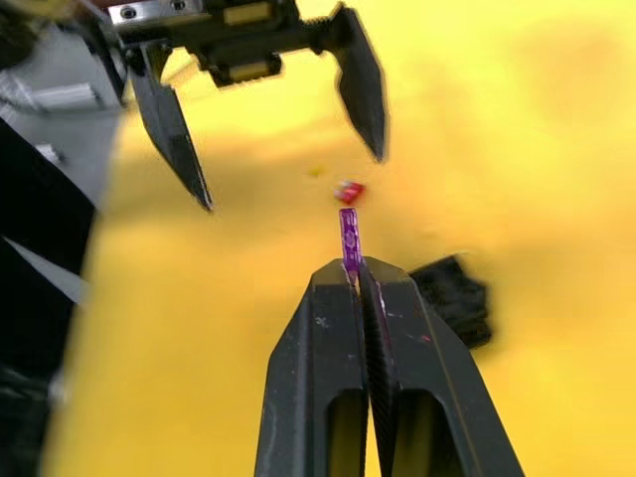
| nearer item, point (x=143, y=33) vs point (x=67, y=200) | Point (x=143, y=33). |
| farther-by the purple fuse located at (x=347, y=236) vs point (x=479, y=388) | 4.3 centimeters. |
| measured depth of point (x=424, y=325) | 6.8 centimeters. |
